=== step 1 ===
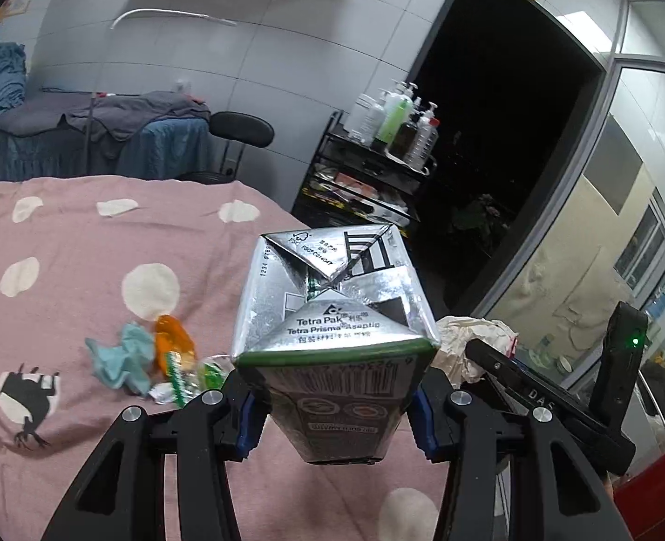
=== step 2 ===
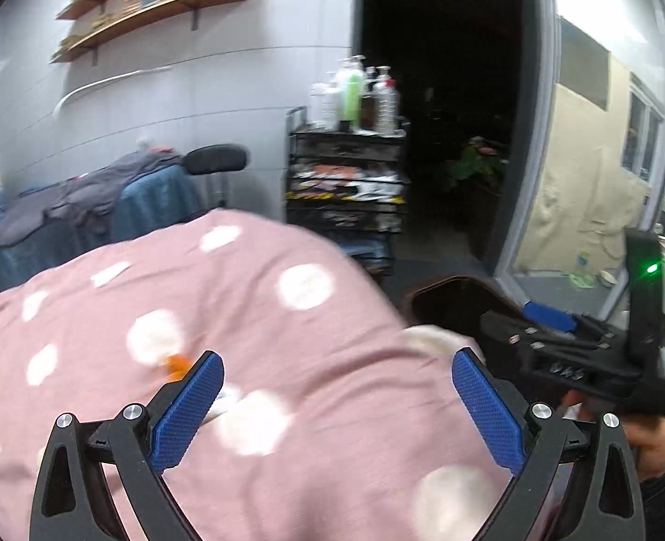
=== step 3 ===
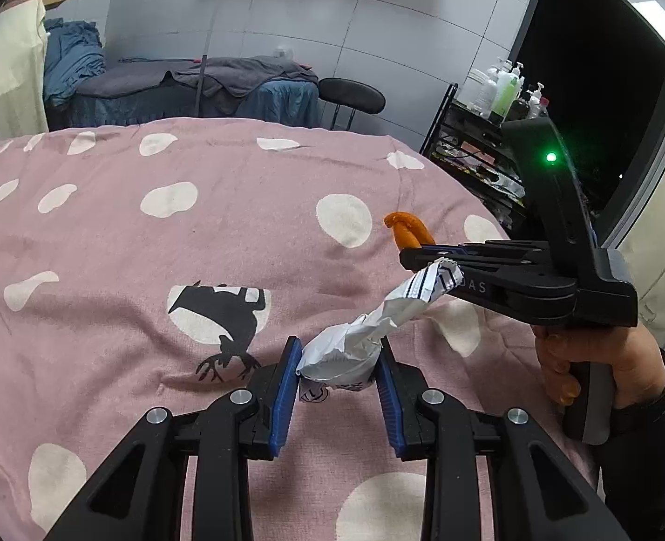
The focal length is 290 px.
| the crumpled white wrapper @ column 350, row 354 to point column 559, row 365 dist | 0.140 m |
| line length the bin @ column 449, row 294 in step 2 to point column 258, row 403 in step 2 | 0.389 m |
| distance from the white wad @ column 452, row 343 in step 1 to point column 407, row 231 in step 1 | 0.589 m |
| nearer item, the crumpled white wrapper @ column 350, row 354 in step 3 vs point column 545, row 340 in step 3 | The crumpled white wrapper @ column 350, row 354 in step 3 |
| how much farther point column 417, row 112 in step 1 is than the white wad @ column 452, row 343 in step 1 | 0.596 m |
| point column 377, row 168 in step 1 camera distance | 0.811 m |
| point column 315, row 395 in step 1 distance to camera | 0.074 m |
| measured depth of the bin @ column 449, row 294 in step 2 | 0.488 m |
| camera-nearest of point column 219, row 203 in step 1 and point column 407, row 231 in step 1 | Point column 219, row 203 in step 1 |
